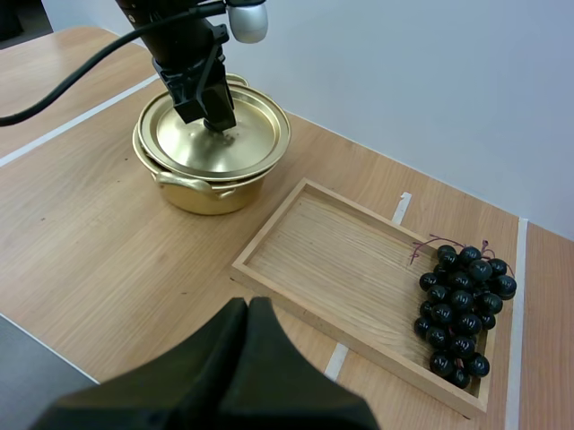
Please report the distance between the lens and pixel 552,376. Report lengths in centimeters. Roughly 35cm.
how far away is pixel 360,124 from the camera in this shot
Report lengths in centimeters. Roughly 53cm.
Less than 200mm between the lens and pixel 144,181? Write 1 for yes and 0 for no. 0
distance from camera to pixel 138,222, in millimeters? Roughly 388mm.
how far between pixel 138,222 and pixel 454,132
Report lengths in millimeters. Roughly 417mm.
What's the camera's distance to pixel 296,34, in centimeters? Roughly 48cm.
